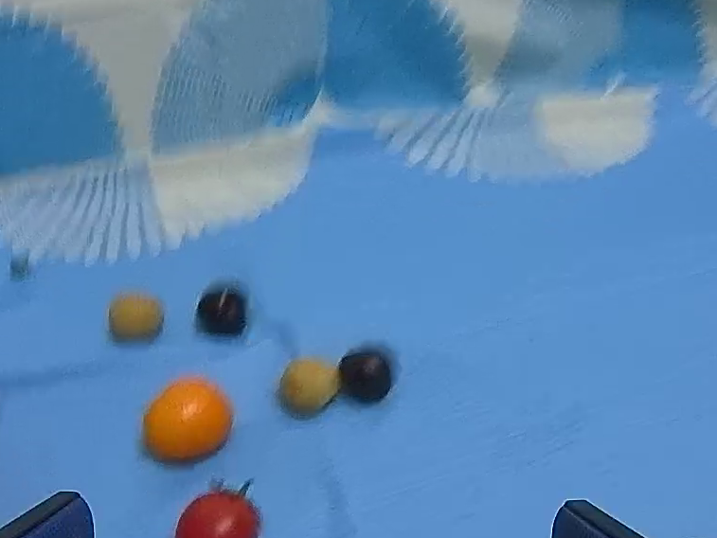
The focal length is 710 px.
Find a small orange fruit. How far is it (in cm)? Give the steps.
Pixel: (186, 422)
Edge pixels: (143, 419), (232, 419)
Span in pixels = 232 - 143 = 89 px
Physical span: about 3.9 cm
Depth = focal length * physical span / span in pixels = 710 * 3.9 / 89 = 31.1 cm
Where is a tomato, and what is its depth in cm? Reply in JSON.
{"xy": [217, 525], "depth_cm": 25.4}
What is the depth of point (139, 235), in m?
0.457
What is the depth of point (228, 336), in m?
0.368
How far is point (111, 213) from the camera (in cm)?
48.0
